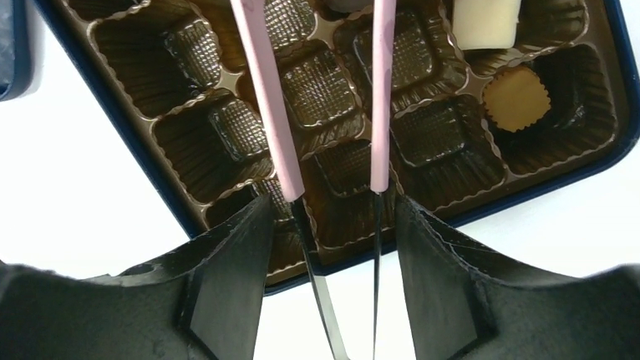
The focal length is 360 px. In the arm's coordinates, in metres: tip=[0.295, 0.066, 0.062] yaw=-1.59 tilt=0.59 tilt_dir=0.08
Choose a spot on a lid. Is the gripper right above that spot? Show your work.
Lid: pixel (7, 53)
Spot straight below the gripper: (339, 165)
Error right in the picture ≈ -0.186 m
Error up in the picture ≈ 0.058 m
Picture right, in the arm's axes = (cos(yaw), sin(yaw)) = (cos(-1.59), sin(-1.59)) = (-0.019, -1.000)
Picture up, in the arm's axes = (-sin(yaw), cos(yaw)) = (1.000, -0.019)
Move = error right · picture right + error up · picture up = -0.186 · (-0.019, -1.000) + 0.058 · (1.000, -0.019) = (0.062, 0.185) m
Goal = tip + move = (0.295, 0.066) + (0.062, 0.185) = (0.357, 0.251) m
Length of the move = √(0.062² + 0.185²) = 0.195 m
Lined up (within 0.02 m)? 0.195 ≥ 0.02, so no
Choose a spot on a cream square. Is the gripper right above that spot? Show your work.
Cream square: pixel (487, 1)
Spot straight below the gripper: (339, 165)
Error right in the picture ≈ 0.063 m
Error up in the picture ≈ 0.080 m
Picture right, in the arm's axes = (cos(yaw), sin(yaw)) = (cos(-1.59), sin(-1.59)) = (-0.019, -1.000)
Picture up, in the arm's axes = (-sin(yaw), cos(yaw)) = (1.000, -0.019)
Move = error right · picture right + error up · picture up = 0.063 · (-0.019, -1.000) + 0.080 · (1.000, -0.019) = (0.079, -0.065) m
Goal = tip + move = (0.295, 0.066) + (0.079, -0.065) = (0.374, 0.001) m
Length of the move = √(0.079² + (-0.065)²) = 0.102 m
Lined up (within 0.02 m)? 0.102 ≥ 0.02, so no
